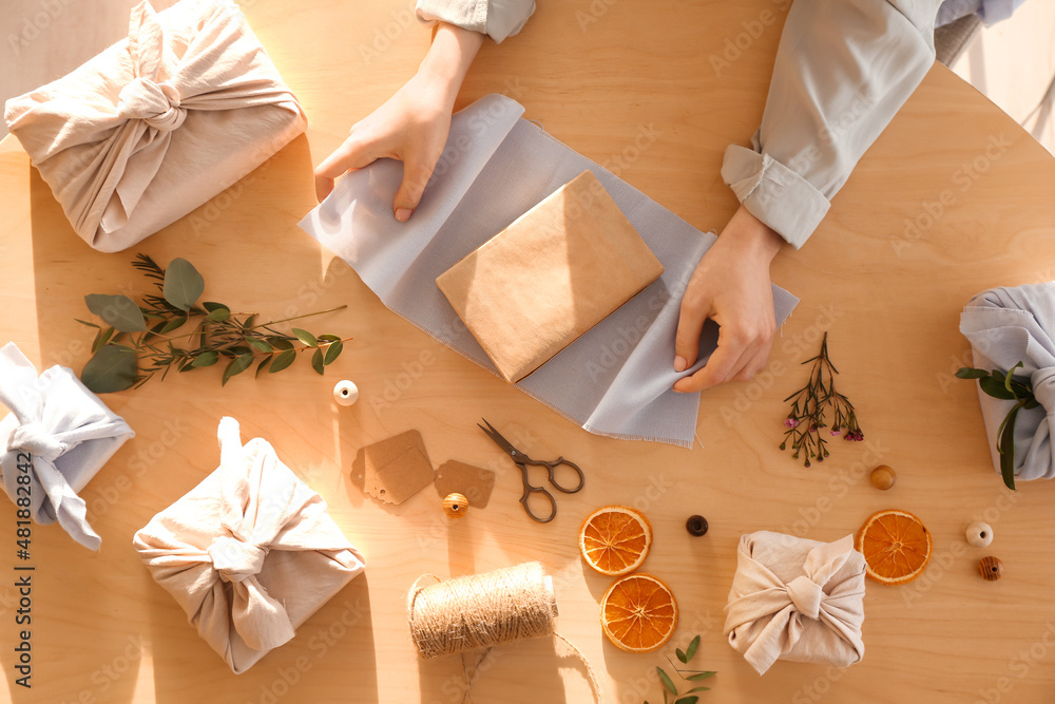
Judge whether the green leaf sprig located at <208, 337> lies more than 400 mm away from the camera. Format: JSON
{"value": true}
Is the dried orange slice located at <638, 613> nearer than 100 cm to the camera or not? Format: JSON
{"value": true}
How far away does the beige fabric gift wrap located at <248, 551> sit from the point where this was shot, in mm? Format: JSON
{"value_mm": 616}
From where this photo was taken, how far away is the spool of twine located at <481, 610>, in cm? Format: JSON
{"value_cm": 62.7}
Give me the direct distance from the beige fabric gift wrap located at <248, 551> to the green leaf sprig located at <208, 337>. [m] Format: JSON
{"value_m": 0.193}
